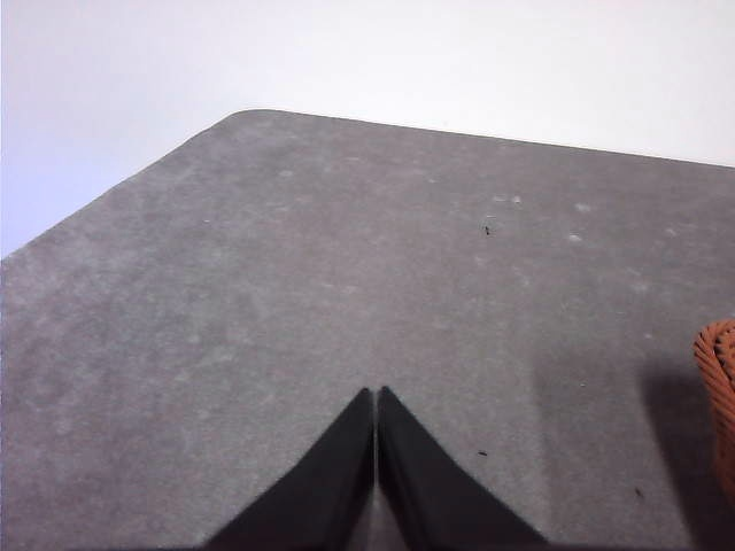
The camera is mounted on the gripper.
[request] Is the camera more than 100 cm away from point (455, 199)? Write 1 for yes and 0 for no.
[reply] 0
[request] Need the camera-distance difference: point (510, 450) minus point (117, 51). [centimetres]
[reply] -45.9
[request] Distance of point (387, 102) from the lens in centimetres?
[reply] 70.8
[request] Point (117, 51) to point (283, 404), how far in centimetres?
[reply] 66.5
